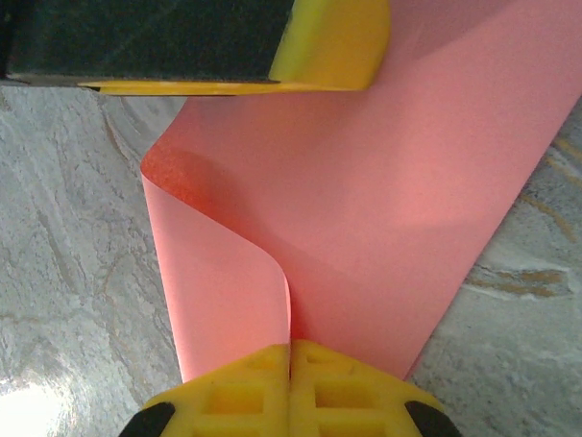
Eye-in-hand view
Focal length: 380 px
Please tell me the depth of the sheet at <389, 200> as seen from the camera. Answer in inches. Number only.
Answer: 3.5
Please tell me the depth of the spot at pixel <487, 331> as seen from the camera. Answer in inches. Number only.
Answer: 3.2
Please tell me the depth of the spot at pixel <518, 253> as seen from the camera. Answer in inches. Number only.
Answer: 3.1
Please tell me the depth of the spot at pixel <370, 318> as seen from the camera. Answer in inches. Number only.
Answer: 3.6
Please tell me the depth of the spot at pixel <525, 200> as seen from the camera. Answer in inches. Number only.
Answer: 3.1
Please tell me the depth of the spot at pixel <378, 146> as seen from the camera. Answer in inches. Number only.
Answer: 3.6
